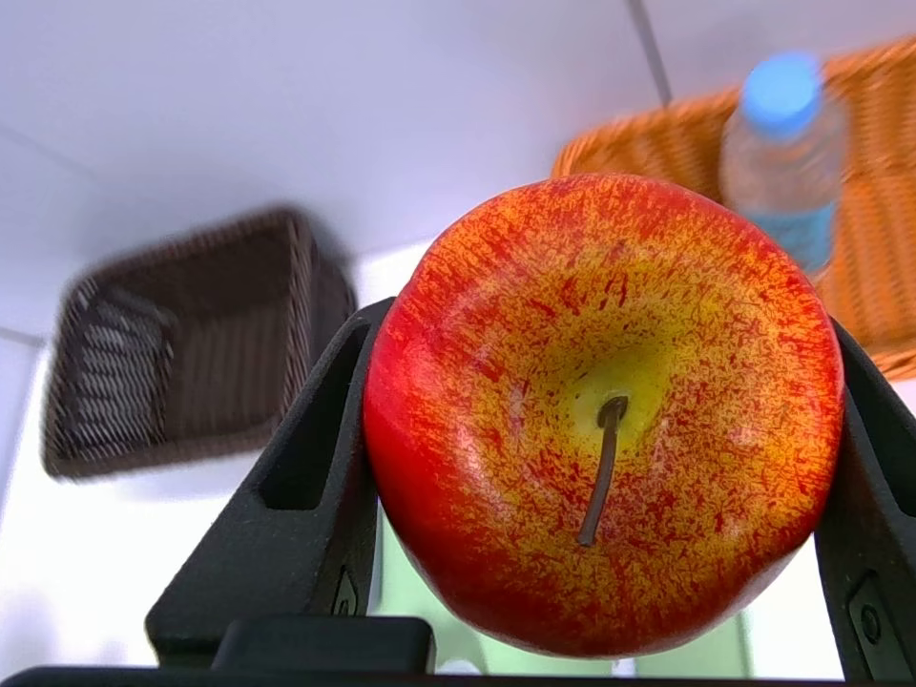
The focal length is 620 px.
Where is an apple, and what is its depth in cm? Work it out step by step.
Position in the image: (602, 409)
Opposite edges: (366, 385), (836, 447)
Size in the image = sqrt((836 - 366)^2 + (447 - 385)^2) = 474 px
Actual size ≈ 7.0 cm
Depth = focal length * actual size / size in the image = 620 * 7.0 / 474 = 9.2 cm
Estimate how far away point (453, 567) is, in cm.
8.8
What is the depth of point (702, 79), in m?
0.393
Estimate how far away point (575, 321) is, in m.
0.088
